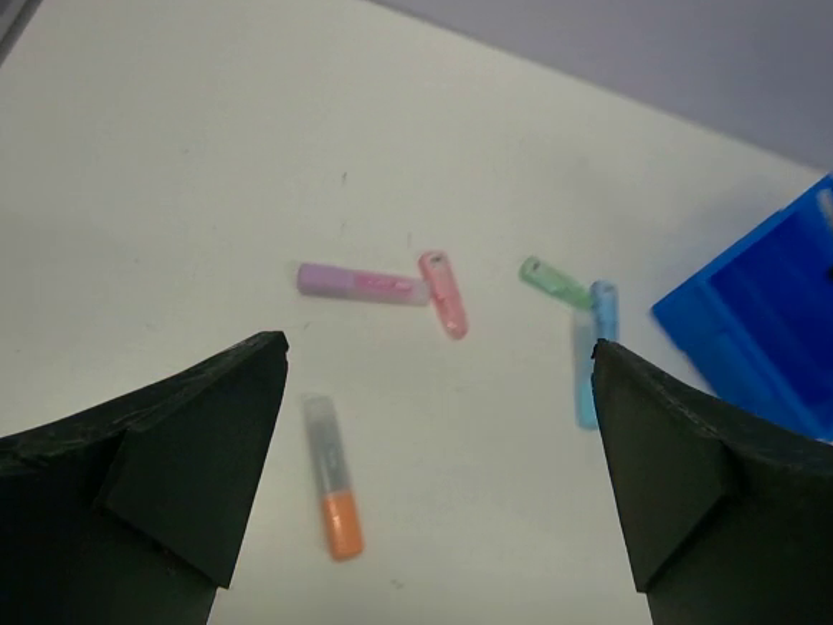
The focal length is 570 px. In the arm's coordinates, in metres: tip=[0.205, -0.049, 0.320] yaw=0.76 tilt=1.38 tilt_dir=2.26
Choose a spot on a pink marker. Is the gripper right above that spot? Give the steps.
Pink marker: pixel (317, 280)
Where the gripper would land: (293, 495)
Gap right in the image ≈ -0.006 m (as if seen from straight overhead; perspective puts the point's pixel right of the landing spot)
Gap up in the image ≈ 0.169 m
Image right, in the arm's axes = (cos(yaw), sin(yaw)) = (cos(0.76), sin(0.76)) = (0.725, 0.689)
Image up, in the arm's axes = (-sin(yaw), cos(yaw)) = (-0.689, 0.725)
Move = gap right × image right + gap up × image up = -0.006 × (0.725, 0.689) + 0.169 × (-0.689, 0.725) = (-0.121, 0.118) m
New position = tip + move = (0.205, -0.049) + (-0.121, 0.118) = (0.084, 0.069) m
Length of the move = √((-0.121)² + 0.118²) = 0.169 m
Lined up (within 0.02 m)? 0.169 ≥ 0.02, so no
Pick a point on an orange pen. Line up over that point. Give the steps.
Orange pen: pixel (333, 480)
Where the gripper would land: (293, 495)
Gap right in the image ≈ 0.025 m
Gap up in the image ≈ 0.011 m
Image right, in the arm's axes = (cos(yaw), sin(yaw)) = (cos(0.76), sin(0.76)) = (0.725, 0.689)
Image up, in the arm's axes = (-sin(yaw), cos(yaw)) = (-0.689, 0.725)
Move = gap right × image right + gap up × image up = 0.025 × (0.725, 0.689) + 0.011 × (-0.689, 0.725) = (0.011, 0.025) m
New position = tip + move = (0.205, -0.049) + (0.011, 0.025) = (0.216, -0.024) m
Length of the move = √(0.011² + 0.025²) = 0.027 m
Lined up already (within 0.02 m)? 0.027 ≥ 0.02, so no
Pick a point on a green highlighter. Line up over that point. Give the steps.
Green highlighter: pixel (539, 274)
Where the gripper would land: (293, 495)
Gap right in the image ≈ 0.210 m
Gap up in the image ≈ 0.222 m
Image right, in the arm's axes = (cos(yaw), sin(yaw)) = (cos(0.76), sin(0.76)) = (0.725, 0.689)
Image up, in the arm's axes = (-sin(yaw), cos(yaw)) = (-0.689, 0.725)
Move = gap right × image right + gap up × image up = 0.210 × (0.725, 0.689) + 0.222 × (-0.689, 0.725) = (-0.001, 0.306) m
New position = tip + move = (0.205, -0.049) + (-0.001, 0.306) = (0.204, 0.257) m
Length of the move = √((-0.001)² + 0.306²) = 0.306 m
Lined up already (within 0.02 m)? 0.306 ≥ 0.02, so no
